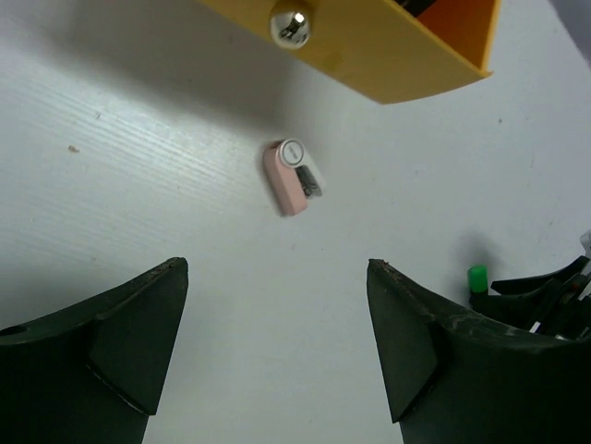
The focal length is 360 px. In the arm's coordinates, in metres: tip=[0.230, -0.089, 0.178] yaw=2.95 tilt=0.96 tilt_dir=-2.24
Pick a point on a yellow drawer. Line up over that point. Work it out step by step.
Yellow drawer: pixel (392, 55)
Spot straight below the gripper: (167, 232)
Offset right in the image: about 0.082 m
Offset up in the image: about 0.106 m
Image right, in the arm's axes = (cos(yaw), sin(yaw)) = (cos(2.95), sin(2.95)) = (-0.982, 0.190)
Image up, in the arm's axes = (-sin(yaw), cos(yaw)) = (-0.190, -0.982)
Move = offset right * image right + offset up * image up = 0.082 * (-0.982, 0.190) + 0.106 * (-0.190, -0.982) = (-0.101, -0.089) m
Target = tip + move = (0.230, -0.089) + (-0.101, -0.089) = (0.129, -0.178) m
Length of the move = sqrt((-0.101)^2 + (-0.089)^2) = 0.135 m
Lined up before the move (within 0.02 m)? 0.135 >= 0.02, so no
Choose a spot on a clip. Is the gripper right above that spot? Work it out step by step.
Clip: pixel (294, 176)
Spot straight below the gripper: (167, 232)
Offset right in the image: about 0.102 m
Offset up in the image: about 0.047 m
Image right, in the arm's axes = (cos(yaw), sin(yaw)) = (cos(2.95), sin(2.95)) = (-0.982, 0.190)
Image up, in the arm's axes = (-sin(yaw), cos(yaw)) = (-0.190, -0.982)
Move = offset right * image right + offset up * image up = 0.102 * (-0.982, 0.190) + 0.047 * (-0.190, -0.982) = (-0.109, -0.027) m
Target = tip + move = (0.230, -0.089) + (-0.109, -0.027) = (0.121, -0.116) m
Length of the move = sqrt((-0.109)^2 + (-0.027)^2) = 0.112 m
Lined up (within 0.02 m)? 0.112 >= 0.02, so no
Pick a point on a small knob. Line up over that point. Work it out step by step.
Small knob: pixel (290, 27)
Spot straight below the gripper: (167, 232)
Offset right in the image: about 0.022 m
Offset up in the image: about 0.110 m
Image right, in the arm's axes = (cos(yaw), sin(yaw)) = (cos(2.95), sin(2.95)) = (-0.982, 0.190)
Image up, in the arm's axes = (-sin(yaw), cos(yaw)) = (-0.190, -0.982)
Move = offset right * image right + offset up * image up = 0.022 * (-0.982, 0.190) + 0.110 * (-0.190, -0.982) = (-0.043, -0.104) m
Target = tip + move = (0.230, -0.089) + (-0.043, -0.104) = (0.187, -0.193) m
Length of the move = sqrt((-0.043)^2 + (-0.104)^2) = 0.113 m
Lined up before the move (within 0.02 m)? 0.113 >= 0.02, so no
